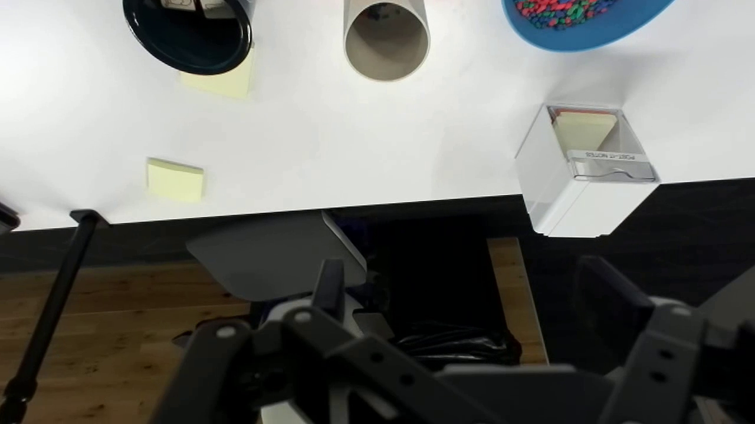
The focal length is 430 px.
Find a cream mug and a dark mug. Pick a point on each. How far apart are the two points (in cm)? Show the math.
Cream mug: pixel (386, 53), depth ≈ 44.0 cm
Dark mug: pixel (195, 47), depth ≈ 41.9 cm
Gap across the image ≈ 18.5 cm
Depth gap = 44.0 − 41.9 = 2.1 cm
Total distance = √(gap across the image² + depth gap²) = √(18.5² + 2.1²) = 18.6 cm
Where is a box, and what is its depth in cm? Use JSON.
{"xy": [593, 209], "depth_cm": 54.9}
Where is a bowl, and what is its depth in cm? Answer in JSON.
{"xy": [590, 39], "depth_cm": 43.6}
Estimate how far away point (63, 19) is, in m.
0.473
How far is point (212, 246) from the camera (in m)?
1.408
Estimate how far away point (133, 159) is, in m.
0.659
